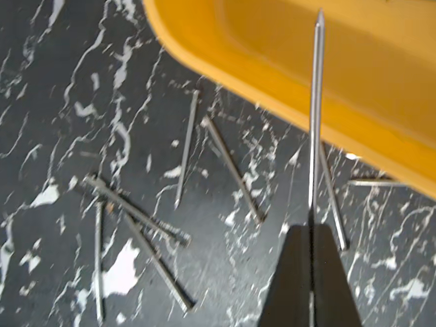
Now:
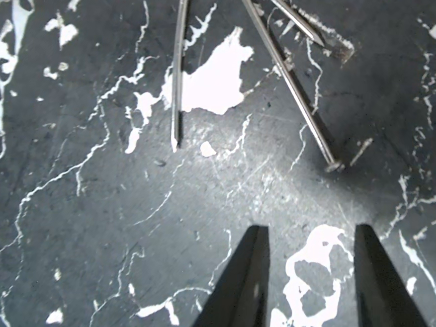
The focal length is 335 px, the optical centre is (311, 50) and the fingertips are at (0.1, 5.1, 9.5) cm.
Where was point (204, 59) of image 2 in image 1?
[113, 262]
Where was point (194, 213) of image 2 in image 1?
out of view
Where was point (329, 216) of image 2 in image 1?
out of view
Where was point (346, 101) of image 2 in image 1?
[191, 269]
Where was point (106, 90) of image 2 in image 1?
[59, 294]
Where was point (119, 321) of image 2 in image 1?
out of view
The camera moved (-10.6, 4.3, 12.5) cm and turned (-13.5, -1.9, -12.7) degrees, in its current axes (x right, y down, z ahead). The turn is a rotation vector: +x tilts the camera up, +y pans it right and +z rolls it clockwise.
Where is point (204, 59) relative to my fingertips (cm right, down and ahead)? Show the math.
In image 1: (113, 262)
Lens distortion: small
Without the rotation = (113, 262) rotated by (13.5, 1.9, 12.7) degrees = (116, 122)
Shift in x = 116 - 204 = -88 px
Pixels from centre = 116 - 311 = -195 px
Depth = (focal length × move right - pixels from centre × move ahead) / shift = (335 × (-10.6) - (-195) × 12.5) / (-88) = (-3551 - (-2437.5)) / (-88) = -1113.5 / (-88) = 12.7 cm
Right of the camera = (x - centre x) × depth / focal length = (204 - 311) × 12.7 / 335 = -4.1 cm
Down from the camera = (y - centre y) × depth / focal length = (59 - 50) × 12.7 / 335 = 0.3 cm
From the fingertips = (right, down, depth) - fingertips = (-4.1, 0.3, 12.7) - (0.1, 5.1, 9.5) = (-4.2, -4.8, 3.2) cm
Between the fingers? no
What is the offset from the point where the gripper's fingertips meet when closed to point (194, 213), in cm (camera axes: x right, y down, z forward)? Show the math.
In image 1: out of view, so can't triangulate
Estimated depth ≈ 13.7 cm
Right of the camera ≈ -4.8 cm
Down from the camera ≈ 6.2 cm
From the fingertips = (right, down, depth) - fingertips = (-4.8, 6.2, 13.7) - (0.1, 5.1, 9.5) = (-4.9, 1.1, 4.2) cm
Between the fingers? no
